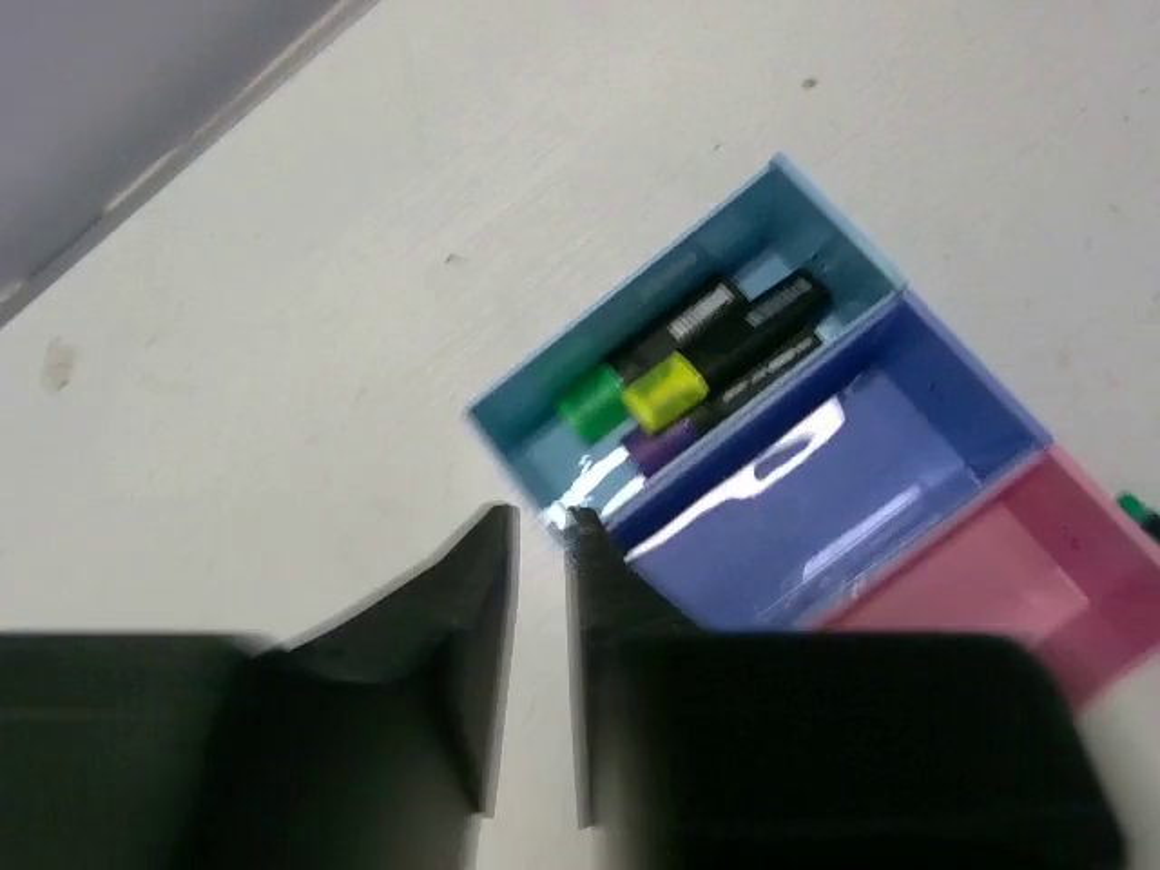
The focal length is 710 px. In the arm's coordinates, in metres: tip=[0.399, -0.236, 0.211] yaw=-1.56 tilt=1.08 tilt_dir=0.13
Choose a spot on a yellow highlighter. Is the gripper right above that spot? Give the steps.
Yellow highlighter: at (662, 386)
Spot straight below the gripper: (646, 550)
Gap right in the image: about 0.012 m
Gap up in the image: about 0.072 m
Image right, in the arm's axes = (cos(yaw), sin(yaw)) = (cos(-1.56), sin(-1.56)) = (0.011, -1.000)
Image up, in the arm's axes = (-sin(yaw), cos(yaw)) = (1.000, 0.011)
Move = gap right * image right + gap up * image up = 0.012 * (0.011, -1.000) + 0.072 * (1.000, 0.011) = (0.072, -0.011) m
Goal = tip + move = (0.399, -0.236) + (0.072, -0.011) = (0.471, -0.247) m
Distance to move = sqrt(0.072^2 + (-0.011)^2) = 0.073 m
Lined up (within 0.02 m)? 0.073 >= 0.02, so no
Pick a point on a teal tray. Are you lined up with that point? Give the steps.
Teal tray: at (544, 372)
Spot straight below the gripper: (646, 550)
Gap right in the image: about -0.037 m
Gap up in the image: about 0.075 m
Image right, in the arm's axes = (cos(yaw), sin(yaw)) = (cos(-1.56), sin(-1.56)) = (0.011, -1.000)
Image up, in the arm's axes = (-sin(yaw), cos(yaw)) = (1.000, 0.011)
Move = gap right * image right + gap up * image up = -0.037 * (0.011, -1.000) + 0.075 * (1.000, 0.011) = (0.075, 0.038) m
Goal = tip + move = (0.399, -0.236) + (0.075, 0.038) = (0.474, -0.198) m
Distance to move = sqrt(0.075^2 + 0.038^2) = 0.084 m
Lined up (within 0.02 m)? 0.084 >= 0.02, so no
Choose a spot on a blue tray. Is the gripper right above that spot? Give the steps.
Blue tray: at (943, 390)
Spot straight below the gripper: (646, 550)
Gap right in the image: about 0.126 m
Gap up in the image: about 0.063 m
Image right, in the arm's axes = (cos(yaw), sin(yaw)) = (cos(-1.56), sin(-1.56)) = (0.011, -1.000)
Image up, in the arm's axes = (-sin(yaw), cos(yaw)) = (1.000, 0.011)
Move = gap right * image right + gap up * image up = 0.126 * (0.011, -1.000) + 0.063 * (1.000, 0.011) = (0.064, -0.125) m
Goal = tip + move = (0.399, -0.236) + (0.064, -0.125) = (0.463, -0.361) m
Distance to move = sqrt(0.064^2 + (-0.125)^2) = 0.140 m
Lined up (within 0.02 m)? 0.140 >= 0.02, so no
